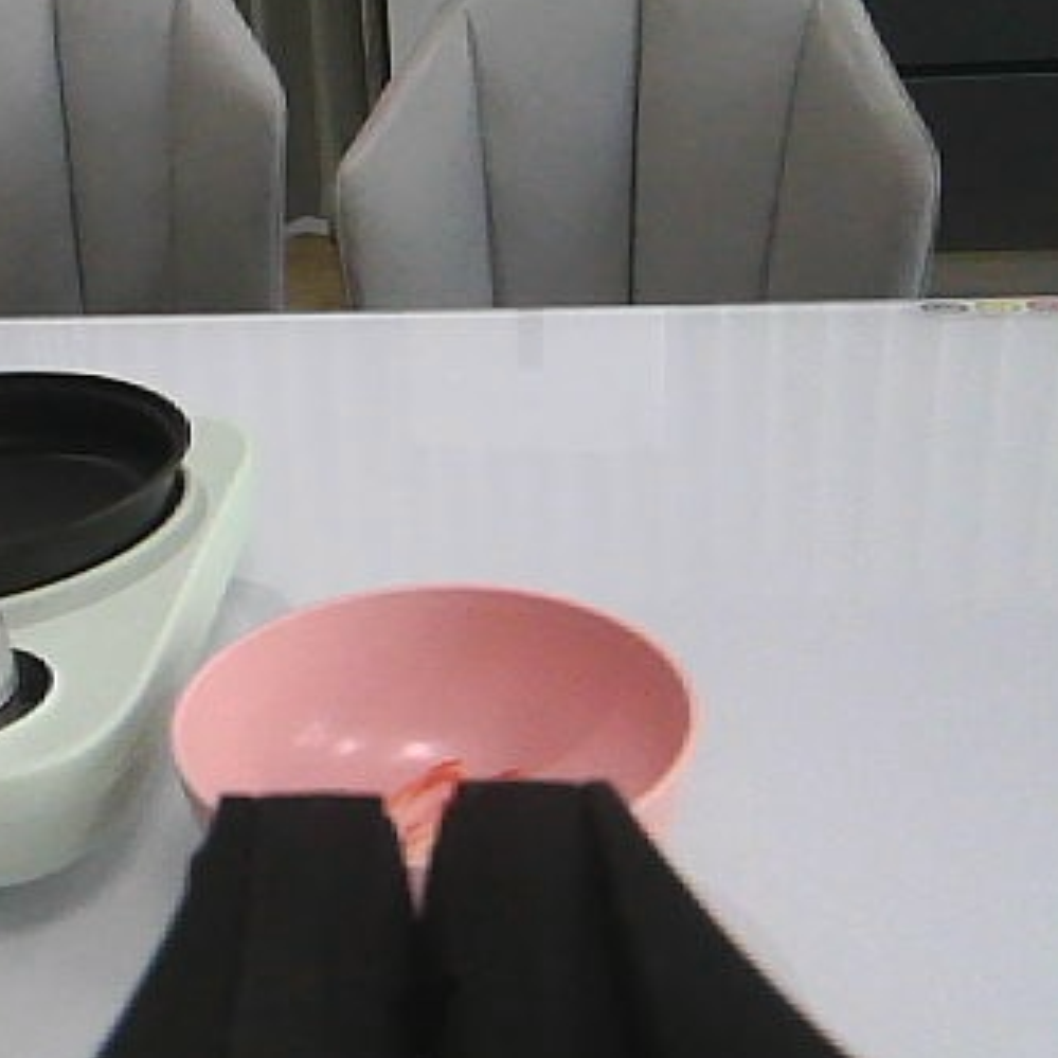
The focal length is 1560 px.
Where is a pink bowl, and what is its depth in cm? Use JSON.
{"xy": [366, 691], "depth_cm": 44.3}
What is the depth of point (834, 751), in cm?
47.4
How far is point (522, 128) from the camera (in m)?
1.335
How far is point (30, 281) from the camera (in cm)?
182.7
